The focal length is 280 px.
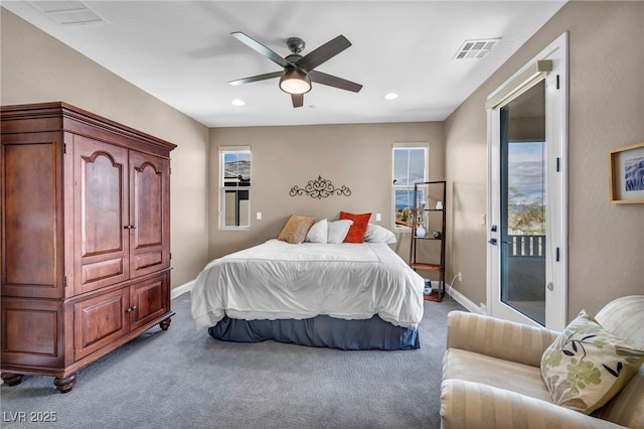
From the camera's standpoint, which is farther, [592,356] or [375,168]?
[375,168]

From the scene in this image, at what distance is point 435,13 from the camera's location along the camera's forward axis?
6.68 feet

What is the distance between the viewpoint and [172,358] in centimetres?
236

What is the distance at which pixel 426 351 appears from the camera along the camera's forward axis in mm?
2451

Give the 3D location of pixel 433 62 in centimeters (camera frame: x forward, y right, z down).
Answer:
(271, 109, -148)

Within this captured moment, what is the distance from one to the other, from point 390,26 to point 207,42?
1547mm

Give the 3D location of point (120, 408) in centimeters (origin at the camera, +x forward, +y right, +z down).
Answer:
(175, -127, 122)

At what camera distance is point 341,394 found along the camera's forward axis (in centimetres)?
188

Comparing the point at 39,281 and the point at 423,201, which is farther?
the point at 423,201

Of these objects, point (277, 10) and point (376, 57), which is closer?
point (277, 10)

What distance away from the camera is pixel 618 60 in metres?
1.53

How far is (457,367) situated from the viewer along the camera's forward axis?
139 centimetres

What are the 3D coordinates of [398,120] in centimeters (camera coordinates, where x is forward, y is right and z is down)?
(444, 123, -150)

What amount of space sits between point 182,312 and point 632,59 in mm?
4340

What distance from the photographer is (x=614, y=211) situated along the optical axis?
1539 mm

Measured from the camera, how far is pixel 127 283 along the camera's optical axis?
93.6 inches

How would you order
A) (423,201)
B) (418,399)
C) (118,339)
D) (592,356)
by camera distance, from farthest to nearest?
(423,201), (118,339), (418,399), (592,356)

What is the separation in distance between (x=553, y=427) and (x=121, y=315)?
2813 mm

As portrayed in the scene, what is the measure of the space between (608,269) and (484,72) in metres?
2.23

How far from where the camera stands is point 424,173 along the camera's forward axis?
179 inches

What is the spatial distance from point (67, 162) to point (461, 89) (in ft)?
12.6

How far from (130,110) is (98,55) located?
65 centimetres

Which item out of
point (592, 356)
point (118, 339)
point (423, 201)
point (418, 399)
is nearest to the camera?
point (592, 356)
